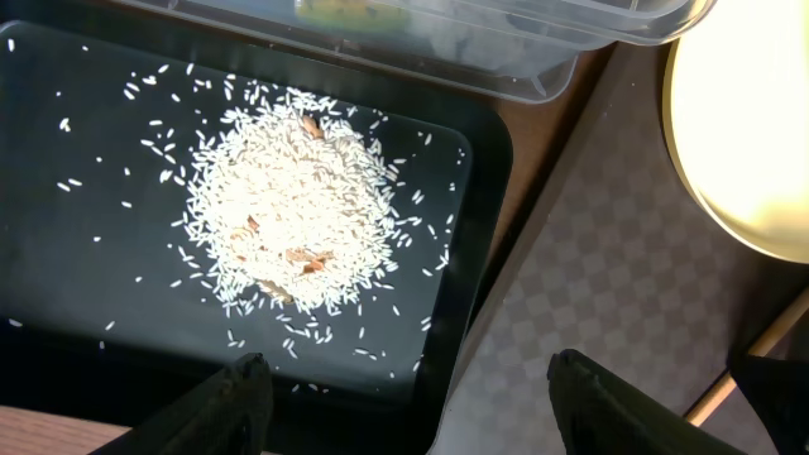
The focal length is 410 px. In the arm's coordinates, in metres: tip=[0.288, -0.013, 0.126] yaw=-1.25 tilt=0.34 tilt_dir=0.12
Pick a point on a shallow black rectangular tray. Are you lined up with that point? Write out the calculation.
Shallow black rectangular tray: at (110, 386)
Spot straight below the gripper: (389, 258)
Gap right in the image ≈ -0.150 m
Gap up in the image ≈ -0.068 m
Image right, in the arm's axes = (cos(yaw), sin(yaw)) = (cos(-1.25), sin(-1.25)) = (0.315, -0.949)
Image up, in the arm's axes = (-sin(yaw), cos(yaw)) = (0.949, 0.315)
Move = gap right × image right + gap up × image up = -0.150 × (0.315, -0.949) + (-0.068) × (0.949, 0.315) = (-0.112, 0.121) m
Target = tip + move = (0.288, -0.013) + (-0.112, 0.121) = (0.176, 0.108) m
Length of the move = √((-0.112)² + 0.121²) = 0.165 m
Lined up (within 0.02 m)? 0.165 ≥ 0.02, so no
